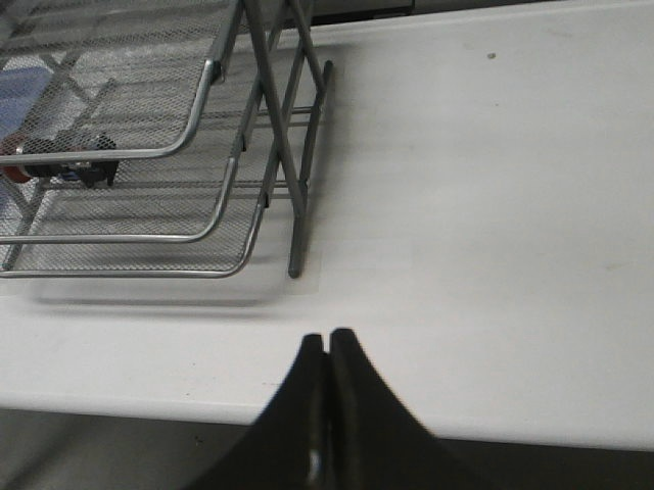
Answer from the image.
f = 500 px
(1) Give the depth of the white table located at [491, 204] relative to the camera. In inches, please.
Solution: 16.9 inches.
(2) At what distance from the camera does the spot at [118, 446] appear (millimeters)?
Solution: 1113 millimeters.
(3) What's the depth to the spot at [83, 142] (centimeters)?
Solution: 31.8 centimeters.
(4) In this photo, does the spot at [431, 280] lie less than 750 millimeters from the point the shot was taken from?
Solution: Yes.
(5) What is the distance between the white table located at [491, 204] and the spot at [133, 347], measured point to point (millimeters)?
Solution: 319 millimeters.
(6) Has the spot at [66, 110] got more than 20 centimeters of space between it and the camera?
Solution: Yes.
